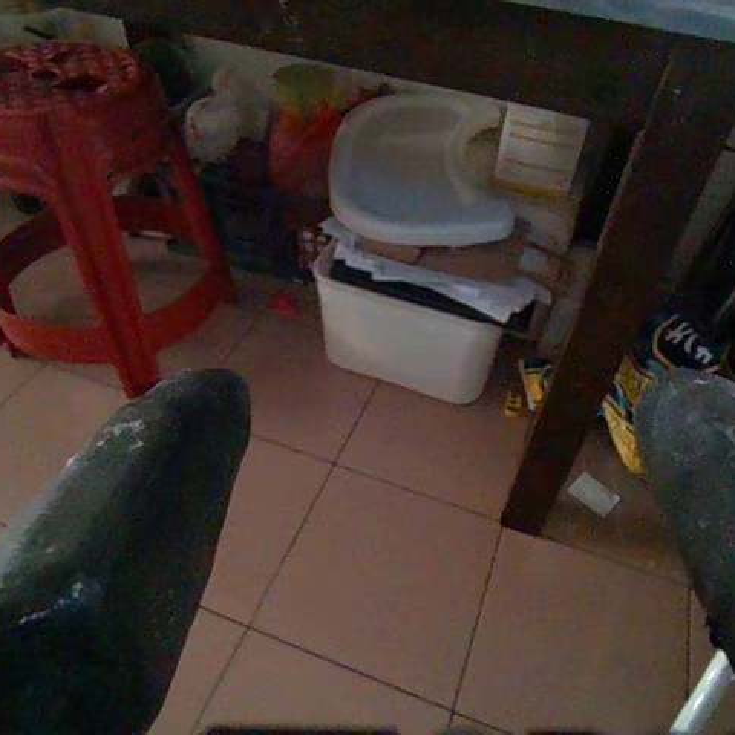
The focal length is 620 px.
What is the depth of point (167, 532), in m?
0.069
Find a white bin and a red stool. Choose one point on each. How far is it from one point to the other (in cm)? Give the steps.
White bin: pixel (426, 351), depth ≈ 94.9 cm
Red stool: pixel (49, 121), depth ≈ 72.9 cm
Offset across the image ≈ 52.7 cm
Depth offset = 94.9 - 72.9 = 22.0 cm
Total distance = √(offset across the image² + depth offset²) = √(52.7² + 22.0²) = 57.1 cm
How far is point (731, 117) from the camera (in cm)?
43.9
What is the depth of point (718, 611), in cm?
7.6
